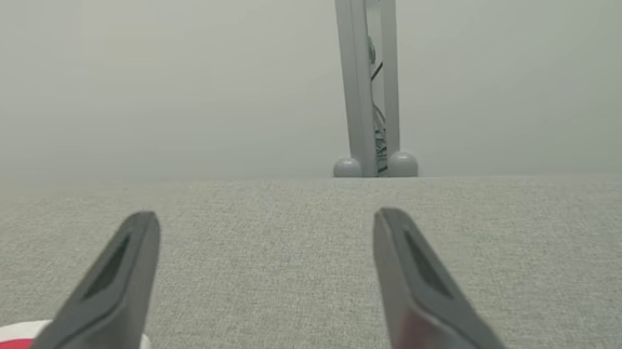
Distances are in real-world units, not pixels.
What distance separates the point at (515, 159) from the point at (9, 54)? 724 millimetres
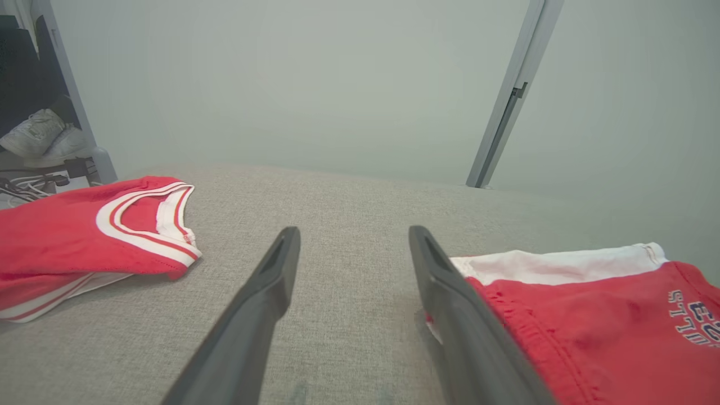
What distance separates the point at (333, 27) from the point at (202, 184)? 426 millimetres
